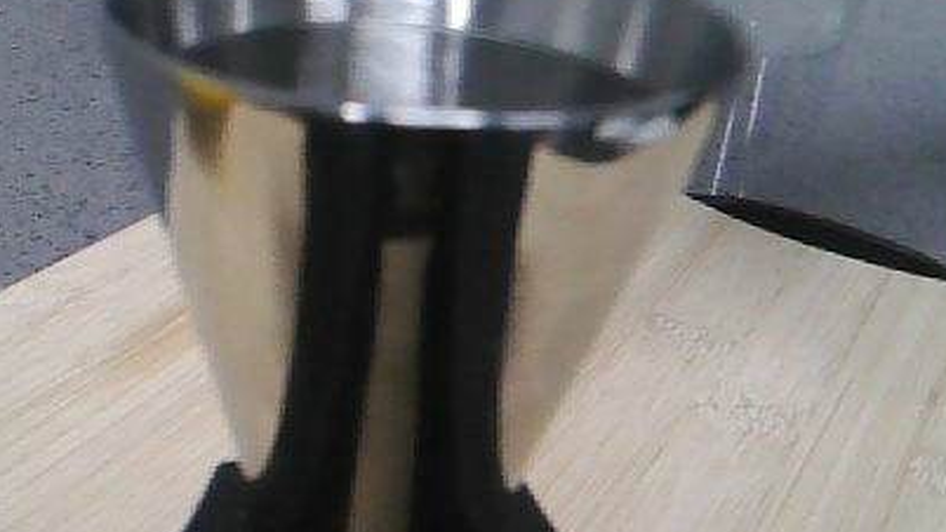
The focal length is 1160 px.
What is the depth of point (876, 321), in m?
0.27
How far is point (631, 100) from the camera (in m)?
0.09
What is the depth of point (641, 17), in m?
0.09
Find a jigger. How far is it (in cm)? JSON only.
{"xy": [420, 137], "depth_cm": 6.1}
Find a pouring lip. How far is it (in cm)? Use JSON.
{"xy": [638, 109], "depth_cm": 6.5}
